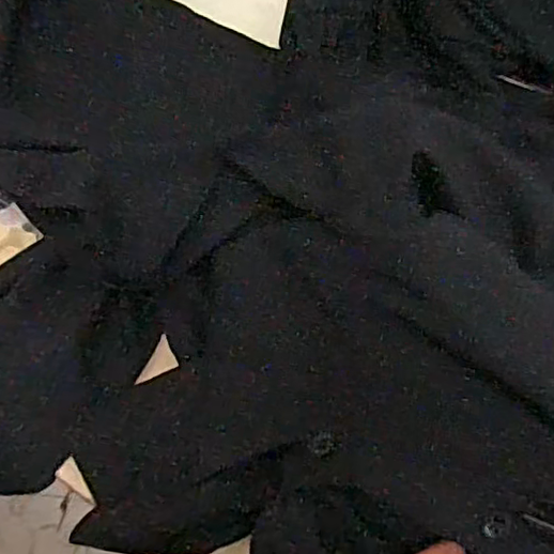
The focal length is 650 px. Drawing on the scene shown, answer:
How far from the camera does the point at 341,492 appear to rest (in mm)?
331

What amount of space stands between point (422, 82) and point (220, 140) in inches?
5.59

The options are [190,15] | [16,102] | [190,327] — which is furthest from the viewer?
[190,15]

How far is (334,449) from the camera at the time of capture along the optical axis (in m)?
0.339

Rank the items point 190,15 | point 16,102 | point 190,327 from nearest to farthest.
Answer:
point 190,327 < point 16,102 < point 190,15

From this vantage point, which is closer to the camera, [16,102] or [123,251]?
[123,251]

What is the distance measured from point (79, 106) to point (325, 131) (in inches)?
6.40

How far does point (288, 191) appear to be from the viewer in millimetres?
387

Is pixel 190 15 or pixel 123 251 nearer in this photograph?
pixel 123 251

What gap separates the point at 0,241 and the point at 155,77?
14.9 centimetres

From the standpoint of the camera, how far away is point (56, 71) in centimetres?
44.6

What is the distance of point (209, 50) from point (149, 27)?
56 mm

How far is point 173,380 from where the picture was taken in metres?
0.369

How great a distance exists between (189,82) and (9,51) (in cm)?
13.4

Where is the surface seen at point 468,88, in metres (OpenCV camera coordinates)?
(0.130, -0.128, 0.426)

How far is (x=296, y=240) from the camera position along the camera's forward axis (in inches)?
14.78

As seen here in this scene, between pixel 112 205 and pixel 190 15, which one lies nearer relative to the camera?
pixel 112 205

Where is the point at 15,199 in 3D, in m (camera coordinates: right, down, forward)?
(-0.173, -0.053, 0.440)

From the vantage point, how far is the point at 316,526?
327 mm

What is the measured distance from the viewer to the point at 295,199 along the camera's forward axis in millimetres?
385

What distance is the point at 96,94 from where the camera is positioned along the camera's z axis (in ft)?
1.412

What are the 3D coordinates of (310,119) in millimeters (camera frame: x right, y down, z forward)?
(22, -103, 415)

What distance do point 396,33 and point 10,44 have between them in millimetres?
276
